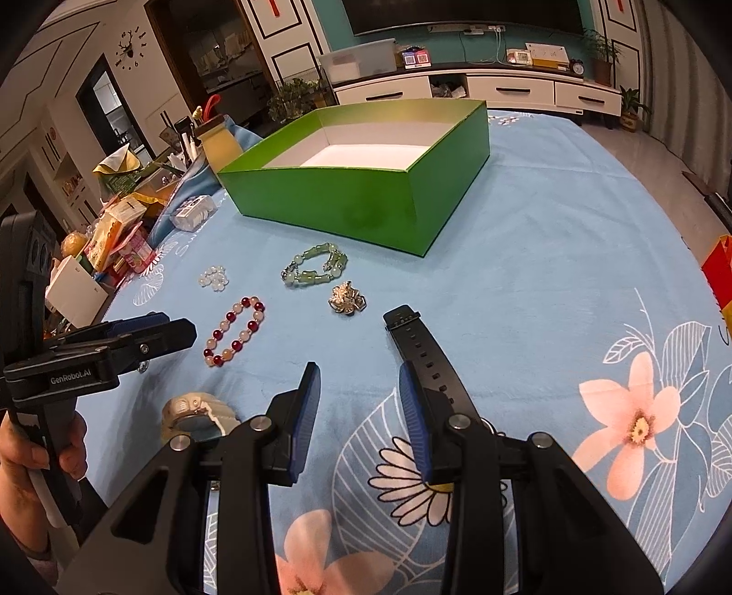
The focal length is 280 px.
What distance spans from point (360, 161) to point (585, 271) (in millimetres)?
303

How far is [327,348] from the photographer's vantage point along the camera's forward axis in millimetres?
182

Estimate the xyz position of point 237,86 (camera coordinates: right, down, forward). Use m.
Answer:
(-1.496, -2.541, 2.434)

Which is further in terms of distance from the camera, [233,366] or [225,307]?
[225,307]

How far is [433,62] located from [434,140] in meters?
1.80

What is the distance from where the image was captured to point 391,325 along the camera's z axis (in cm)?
15.9

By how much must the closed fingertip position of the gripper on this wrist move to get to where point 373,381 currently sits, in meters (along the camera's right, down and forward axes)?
(0.005, 0.013, 0.030)

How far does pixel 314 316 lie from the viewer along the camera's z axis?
0.20 meters

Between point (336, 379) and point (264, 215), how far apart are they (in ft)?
0.76

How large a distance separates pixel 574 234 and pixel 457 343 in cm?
14.9

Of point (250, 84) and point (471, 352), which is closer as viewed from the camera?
point (471, 352)

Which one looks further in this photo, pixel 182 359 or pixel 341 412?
pixel 182 359

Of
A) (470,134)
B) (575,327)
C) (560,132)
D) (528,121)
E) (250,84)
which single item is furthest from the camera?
(250,84)

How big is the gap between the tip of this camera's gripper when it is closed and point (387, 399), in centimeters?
3.2

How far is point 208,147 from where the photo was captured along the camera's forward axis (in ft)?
1.31

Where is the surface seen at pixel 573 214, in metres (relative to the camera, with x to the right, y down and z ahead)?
(0.194, -0.077, 0.197)

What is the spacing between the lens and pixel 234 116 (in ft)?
8.28

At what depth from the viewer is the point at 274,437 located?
0.07m

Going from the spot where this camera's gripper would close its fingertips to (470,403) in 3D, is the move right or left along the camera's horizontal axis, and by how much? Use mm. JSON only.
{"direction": "right", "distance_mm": 45}

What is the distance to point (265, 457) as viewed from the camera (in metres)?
0.07

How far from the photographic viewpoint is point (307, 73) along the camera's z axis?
1.55m

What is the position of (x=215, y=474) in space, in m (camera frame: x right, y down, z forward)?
(-0.044, 0.053, 0.063)

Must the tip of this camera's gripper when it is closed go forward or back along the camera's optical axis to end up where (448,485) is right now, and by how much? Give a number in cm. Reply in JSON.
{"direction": "back", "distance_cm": 1.8}

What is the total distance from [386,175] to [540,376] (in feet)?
0.50

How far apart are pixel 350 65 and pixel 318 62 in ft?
1.29

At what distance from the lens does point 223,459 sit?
60mm

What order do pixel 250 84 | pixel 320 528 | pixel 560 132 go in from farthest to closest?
pixel 250 84
pixel 560 132
pixel 320 528
